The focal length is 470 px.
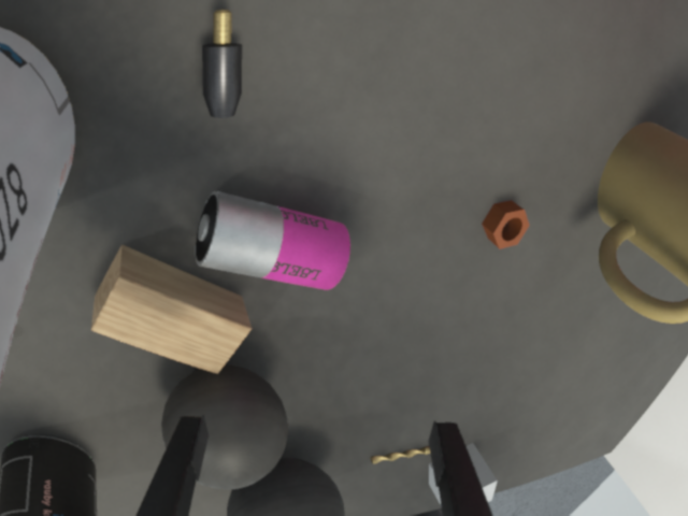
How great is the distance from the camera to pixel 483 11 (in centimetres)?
16.0

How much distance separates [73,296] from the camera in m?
0.163

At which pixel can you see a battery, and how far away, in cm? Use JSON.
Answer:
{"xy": [271, 242], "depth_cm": 15.3}

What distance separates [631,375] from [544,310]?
9.04 inches

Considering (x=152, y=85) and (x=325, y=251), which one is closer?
(x=152, y=85)

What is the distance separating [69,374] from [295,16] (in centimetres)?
17.3

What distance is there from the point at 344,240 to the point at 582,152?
0.140 meters

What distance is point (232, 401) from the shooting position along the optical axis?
0.172m

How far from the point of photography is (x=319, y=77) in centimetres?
15.4

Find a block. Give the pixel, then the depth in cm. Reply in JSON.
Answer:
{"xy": [169, 312], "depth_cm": 15.7}

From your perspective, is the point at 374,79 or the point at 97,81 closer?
the point at 97,81

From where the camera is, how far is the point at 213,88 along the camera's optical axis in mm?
133

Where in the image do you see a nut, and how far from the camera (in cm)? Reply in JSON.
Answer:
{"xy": [511, 229], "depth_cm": 22.1}

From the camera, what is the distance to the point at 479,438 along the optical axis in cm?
34.2

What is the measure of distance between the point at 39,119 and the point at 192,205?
0.242 feet

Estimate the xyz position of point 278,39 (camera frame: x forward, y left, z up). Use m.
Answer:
(0.142, 0.020, 0.071)

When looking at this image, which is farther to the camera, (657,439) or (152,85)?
(657,439)

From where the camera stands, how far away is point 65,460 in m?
0.185

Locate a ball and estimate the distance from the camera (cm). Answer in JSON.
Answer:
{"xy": [231, 424], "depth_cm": 16.7}

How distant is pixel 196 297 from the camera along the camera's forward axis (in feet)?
0.544

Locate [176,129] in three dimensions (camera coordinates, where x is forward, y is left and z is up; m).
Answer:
(0.146, 0.055, 0.043)

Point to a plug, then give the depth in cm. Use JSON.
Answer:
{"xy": [221, 69], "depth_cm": 13.0}
